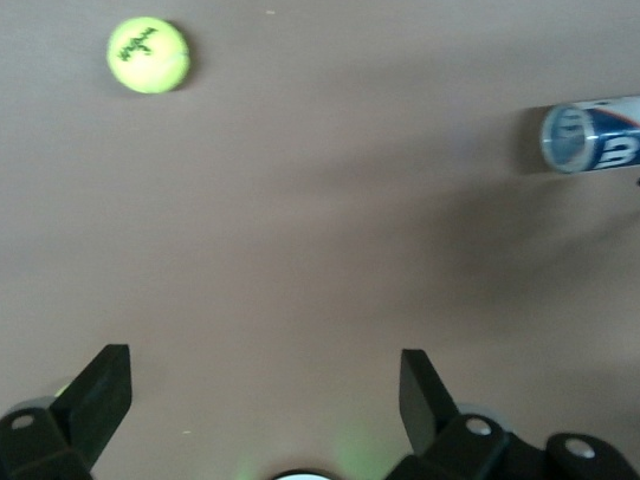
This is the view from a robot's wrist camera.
### Suppose the image is mirrored across its vertical midline. Is the ball then left or right of centre?
Right.

### If the image were mistakenly rotated a full 360 degrees, which side of centre would the ball land on, left or right?
Left.

